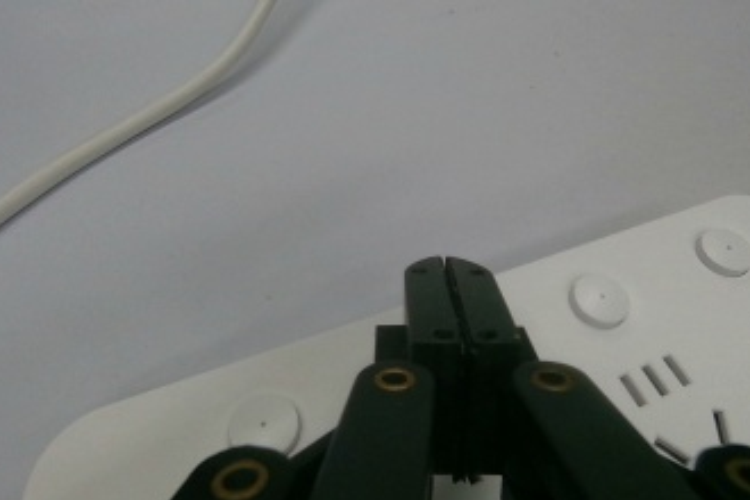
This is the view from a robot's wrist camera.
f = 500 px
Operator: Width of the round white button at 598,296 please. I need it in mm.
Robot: 14 mm
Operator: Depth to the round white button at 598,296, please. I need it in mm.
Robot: 121 mm
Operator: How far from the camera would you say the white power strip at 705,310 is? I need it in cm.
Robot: 12 cm
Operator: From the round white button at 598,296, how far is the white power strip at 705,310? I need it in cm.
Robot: 3 cm
